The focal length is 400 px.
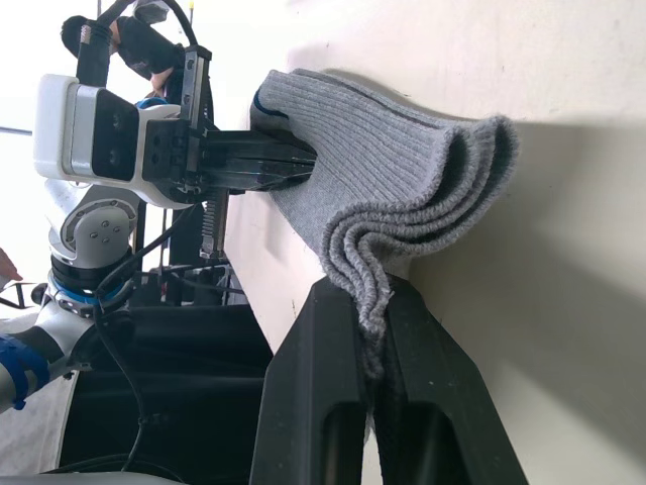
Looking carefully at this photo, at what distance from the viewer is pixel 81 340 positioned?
0.351 metres

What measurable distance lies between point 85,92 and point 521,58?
0.608 feet

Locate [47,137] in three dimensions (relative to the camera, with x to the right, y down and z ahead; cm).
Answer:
(-12.8, -4.8, 18.2)

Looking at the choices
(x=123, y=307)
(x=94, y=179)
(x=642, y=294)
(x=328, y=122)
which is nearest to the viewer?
(x=642, y=294)

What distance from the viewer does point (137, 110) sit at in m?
0.211

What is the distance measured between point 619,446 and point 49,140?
231 millimetres

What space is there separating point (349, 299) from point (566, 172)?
5.5 centimetres

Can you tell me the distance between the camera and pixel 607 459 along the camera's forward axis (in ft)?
0.259

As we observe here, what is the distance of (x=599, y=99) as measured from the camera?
0.080 meters

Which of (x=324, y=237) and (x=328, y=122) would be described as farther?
(x=328, y=122)

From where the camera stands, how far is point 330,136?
0.500 feet

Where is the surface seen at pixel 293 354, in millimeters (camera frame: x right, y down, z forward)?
(-5, 19, 65)

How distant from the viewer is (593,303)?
80 millimetres

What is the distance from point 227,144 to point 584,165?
0.177 meters

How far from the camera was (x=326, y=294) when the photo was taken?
74mm

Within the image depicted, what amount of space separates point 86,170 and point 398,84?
15.4 centimetres

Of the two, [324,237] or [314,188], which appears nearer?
[324,237]

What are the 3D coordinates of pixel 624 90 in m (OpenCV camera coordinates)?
(0.059, -0.029, 0.076)

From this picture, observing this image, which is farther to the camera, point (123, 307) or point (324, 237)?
point (123, 307)

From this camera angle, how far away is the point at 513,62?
0.319ft

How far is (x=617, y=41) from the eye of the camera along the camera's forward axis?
7.7 cm

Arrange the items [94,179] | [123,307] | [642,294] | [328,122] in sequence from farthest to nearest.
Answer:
[123,307], [94,179], [328,122], [642,294]

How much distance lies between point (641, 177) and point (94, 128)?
209mm
